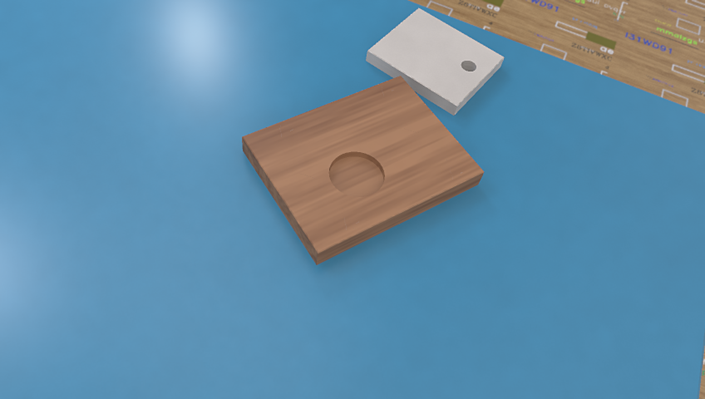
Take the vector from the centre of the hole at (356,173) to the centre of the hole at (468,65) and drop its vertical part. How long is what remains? 0.12 m
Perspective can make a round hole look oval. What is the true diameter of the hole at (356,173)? 0.03 m
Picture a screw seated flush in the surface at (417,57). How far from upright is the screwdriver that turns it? 0°
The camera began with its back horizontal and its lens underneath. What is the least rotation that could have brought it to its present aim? 35°
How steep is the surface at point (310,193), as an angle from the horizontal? 0°
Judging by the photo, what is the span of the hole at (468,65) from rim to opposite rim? 0.01 m
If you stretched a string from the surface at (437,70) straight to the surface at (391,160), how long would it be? 0.08 m
